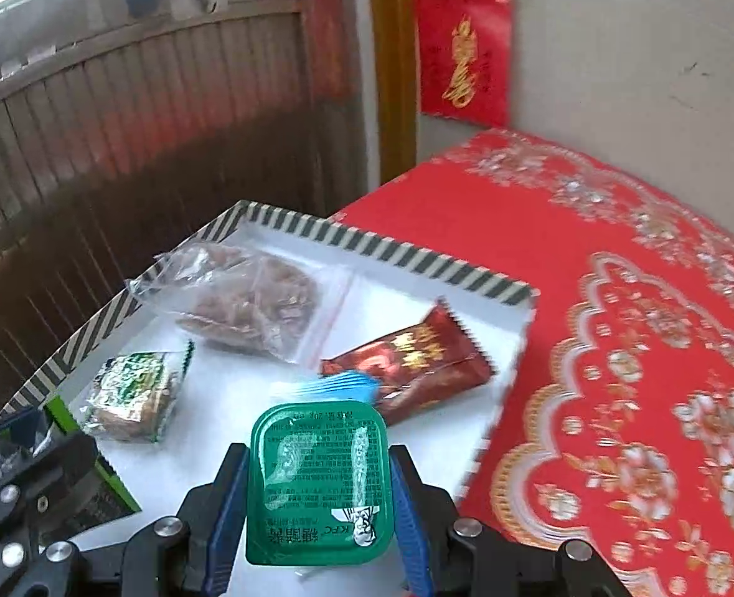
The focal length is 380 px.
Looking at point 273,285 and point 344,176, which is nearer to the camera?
point 273,285

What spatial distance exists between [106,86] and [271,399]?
0.36m

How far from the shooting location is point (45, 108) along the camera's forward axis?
23.7 cm

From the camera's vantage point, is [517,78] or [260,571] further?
[517,78]

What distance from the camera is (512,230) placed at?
324 millimetres

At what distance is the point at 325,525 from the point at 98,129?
0.41 metres

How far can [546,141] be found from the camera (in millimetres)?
544

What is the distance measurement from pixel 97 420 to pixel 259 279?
122 mm

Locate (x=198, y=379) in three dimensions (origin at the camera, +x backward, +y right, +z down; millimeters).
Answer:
(-200, -96, 45)

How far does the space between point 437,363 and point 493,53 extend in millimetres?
577

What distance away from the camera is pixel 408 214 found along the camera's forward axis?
13.34 inches

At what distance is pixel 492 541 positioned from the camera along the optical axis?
67mm

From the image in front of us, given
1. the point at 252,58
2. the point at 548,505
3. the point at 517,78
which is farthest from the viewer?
the point at 517,78

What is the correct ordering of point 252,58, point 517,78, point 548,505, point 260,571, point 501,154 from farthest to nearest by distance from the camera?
point 517,78, point 501,154, point 252,58, point 548,505, point 260,571

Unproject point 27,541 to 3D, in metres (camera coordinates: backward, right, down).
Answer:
(-0.057, -0.092, 0.064)

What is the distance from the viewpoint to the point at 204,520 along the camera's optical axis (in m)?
0.07

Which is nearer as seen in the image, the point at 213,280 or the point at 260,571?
the point at 260,571

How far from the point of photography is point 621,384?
20.2 centimetres

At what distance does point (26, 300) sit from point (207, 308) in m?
0.28

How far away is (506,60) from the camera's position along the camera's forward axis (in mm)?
503

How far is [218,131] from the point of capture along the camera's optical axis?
16.84 inches

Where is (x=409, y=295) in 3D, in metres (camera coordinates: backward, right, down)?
(-0.248, 0.028, -0.002)
